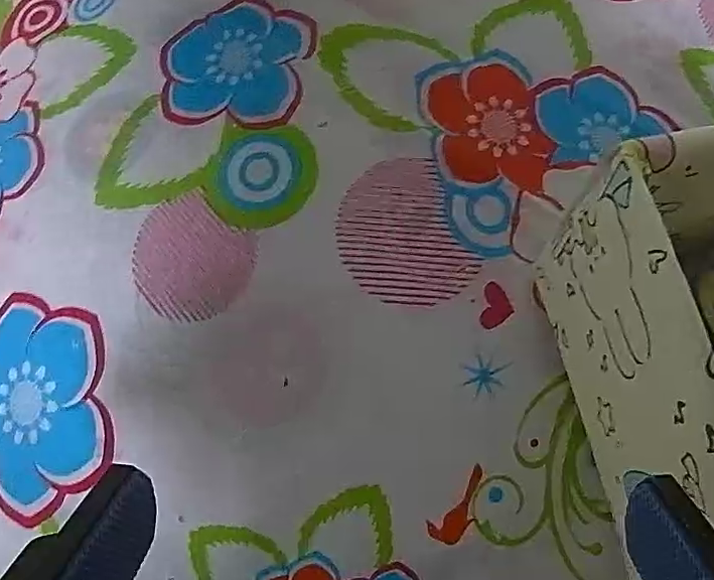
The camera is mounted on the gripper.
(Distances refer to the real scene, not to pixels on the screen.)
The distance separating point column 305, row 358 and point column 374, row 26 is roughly 16cm.
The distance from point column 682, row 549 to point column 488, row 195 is 18cm.
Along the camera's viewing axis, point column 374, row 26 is 28cm out.
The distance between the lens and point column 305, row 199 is 25cm.
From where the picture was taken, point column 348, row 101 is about 27cm away.
